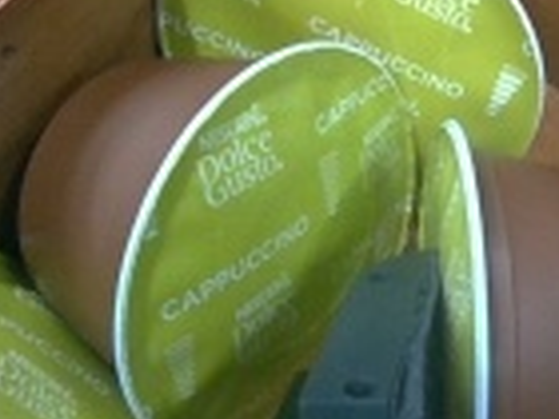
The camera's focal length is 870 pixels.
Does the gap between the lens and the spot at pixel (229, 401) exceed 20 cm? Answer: No
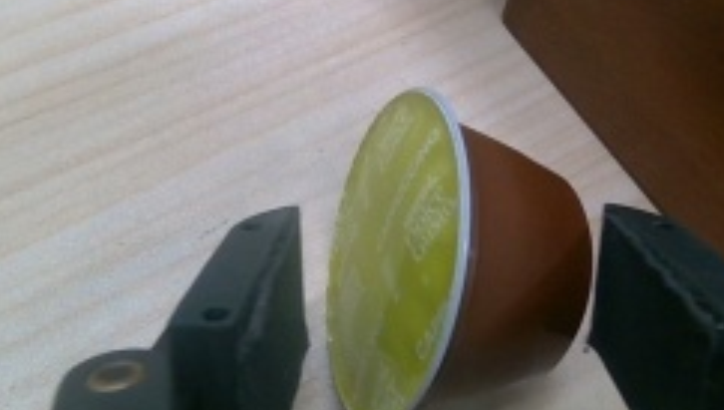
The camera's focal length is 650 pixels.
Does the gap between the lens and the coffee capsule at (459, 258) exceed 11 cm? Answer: No
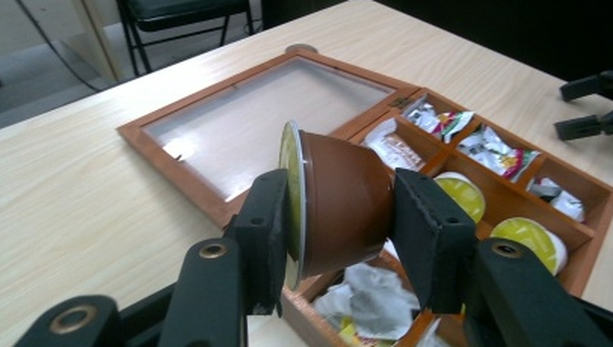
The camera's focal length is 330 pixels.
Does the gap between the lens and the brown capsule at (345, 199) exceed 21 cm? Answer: No
